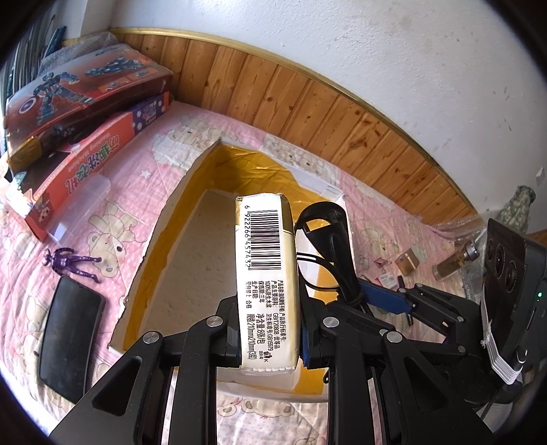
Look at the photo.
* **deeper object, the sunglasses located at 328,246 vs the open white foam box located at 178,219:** open white foam box
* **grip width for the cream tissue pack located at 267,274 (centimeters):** 2.3
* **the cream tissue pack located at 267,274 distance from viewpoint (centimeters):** 7.8
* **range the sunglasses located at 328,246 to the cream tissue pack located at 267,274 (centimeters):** 7.6
